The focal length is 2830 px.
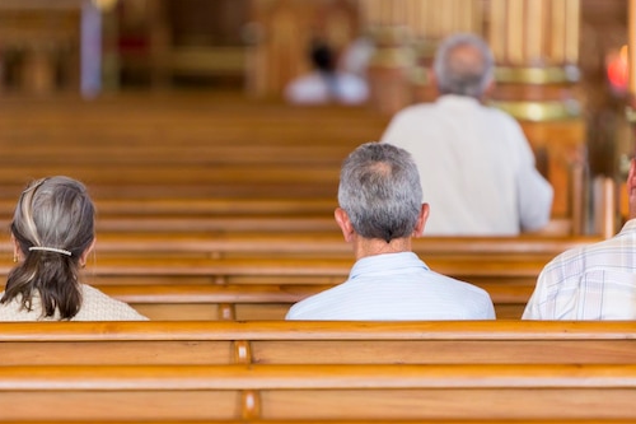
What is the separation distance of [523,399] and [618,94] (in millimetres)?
23304

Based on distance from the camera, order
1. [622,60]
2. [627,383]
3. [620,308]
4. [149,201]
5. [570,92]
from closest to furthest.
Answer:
1. [627,383]
2. [620,308]
3. [149,201]
4. [570,92]
5. [622,60]

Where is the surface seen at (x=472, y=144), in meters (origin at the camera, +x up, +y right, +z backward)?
(0.23, 0.53, -9.68)

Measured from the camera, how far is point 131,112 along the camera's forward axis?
1750 cm

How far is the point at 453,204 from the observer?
971 cm

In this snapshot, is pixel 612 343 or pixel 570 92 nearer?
pixel 612 343

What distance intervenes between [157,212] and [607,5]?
66.0ft

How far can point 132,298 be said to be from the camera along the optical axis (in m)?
6.55

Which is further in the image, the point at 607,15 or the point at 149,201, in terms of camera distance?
the point at 607,15

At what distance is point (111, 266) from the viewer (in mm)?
7653

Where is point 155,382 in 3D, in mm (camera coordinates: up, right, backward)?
(-285, -272, -4734)

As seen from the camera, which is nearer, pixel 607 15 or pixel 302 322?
pixel 302 322

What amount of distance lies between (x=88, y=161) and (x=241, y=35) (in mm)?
18386

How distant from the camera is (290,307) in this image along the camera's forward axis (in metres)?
6.49

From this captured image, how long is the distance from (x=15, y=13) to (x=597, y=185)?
1726 cm

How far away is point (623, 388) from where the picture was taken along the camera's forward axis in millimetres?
4918

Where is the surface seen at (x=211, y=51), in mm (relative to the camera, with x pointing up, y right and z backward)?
(1781, -1180, -31400)

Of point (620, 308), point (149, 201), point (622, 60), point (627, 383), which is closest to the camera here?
point (627, 383)

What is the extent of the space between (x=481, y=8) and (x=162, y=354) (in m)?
14.0

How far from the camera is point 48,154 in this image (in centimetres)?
1314

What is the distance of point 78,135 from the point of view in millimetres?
14908

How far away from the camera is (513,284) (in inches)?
295

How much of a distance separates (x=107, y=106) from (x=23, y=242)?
1259cm
